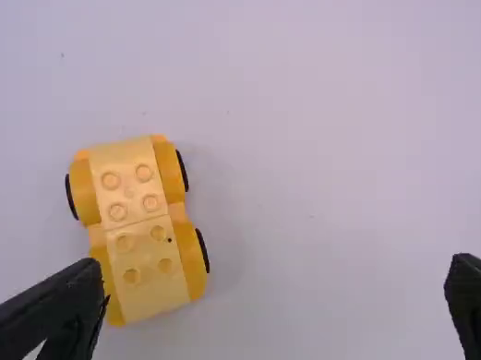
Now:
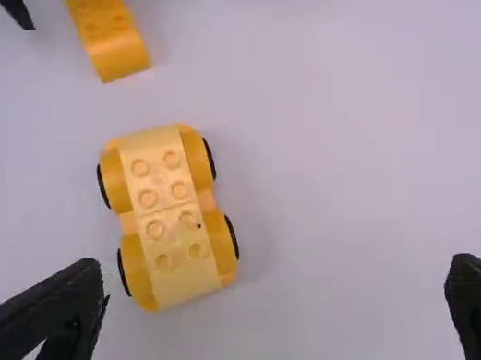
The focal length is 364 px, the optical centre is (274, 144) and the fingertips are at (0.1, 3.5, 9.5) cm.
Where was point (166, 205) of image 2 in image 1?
[136, 219]
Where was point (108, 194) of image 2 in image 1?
[76, 205]
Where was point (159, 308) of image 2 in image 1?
[126, 324]
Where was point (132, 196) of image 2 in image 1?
[101, 208]
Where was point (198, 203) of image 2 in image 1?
[169, 217]
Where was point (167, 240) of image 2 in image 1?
[136, 255]
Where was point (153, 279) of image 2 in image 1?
[120, 295]
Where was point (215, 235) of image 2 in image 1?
[185, 250]
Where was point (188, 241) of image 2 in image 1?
[158, 256]
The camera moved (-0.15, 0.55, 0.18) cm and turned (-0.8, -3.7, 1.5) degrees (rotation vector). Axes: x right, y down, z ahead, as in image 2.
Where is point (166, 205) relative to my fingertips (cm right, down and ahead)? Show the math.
Same point in image 1: (136, 219)
Lens distortion: small
Without the rotation = (136, 219) rotated by (0.8, 3.7, -1.5) degrees = (164, 215)
Disparity in y = 215 − 205 = 10 px
Pixels from centre = 215 − 144 = 71 px
Depth = (focal length × move down − pixels from centre × move ahead) ÷ disparity = (364 × 0.55 − 71 × 0.18) ÷ 10 = (200.2 − 12.78) ÷ 10 = 187.42 ÷ 10 = 18.7 cm
Right of the camera = (x − centre x) × depth ÷ focal length = (166 − 274) × 18.7 ÷ 364 = -5.5 cm
Down from the camera = (y − centre y) × depth ÷ focal length = (205 − 144) × 18.7 ÷ 364 = 3.1 cm
Offset = (right, down, depth) − fingertips = (-5.5, 3.1, 18.7) − (0.1, 3.5, 9.5) = (-5.6, -0.4, 9.2) cm
Would the fingertips close on that exact spot? no
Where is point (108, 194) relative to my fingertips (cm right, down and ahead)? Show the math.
Same point in image 1: (76, 205)
Lens distortion: small
Without the rotation = (76, 205) rotated by (0.8, 3.7, -1.5) degrees = (107, 203)
Disparity in y = 203 − 194 = 9 px, too small to triangulate
Estimated depth ≈ 18.5 cm
Right of the camera = (x − centre x) × depth ÷ focal length = (108 − 274) × 18.5 ÷ 364 = -8.4 cm
Down from the camera = (y − centre y) × depth ÷ focal length = (194 − 144) × 18.5 ÷ 364 = 2.5 cm
Offset = (right, down, depth) − fingertips = (-8.4, 2.5, 18.5) − (0.1, 3.5, 9.5) = (-8.5, -1.0, 9.0) cm
Would the fingertips close on that exact spot? no
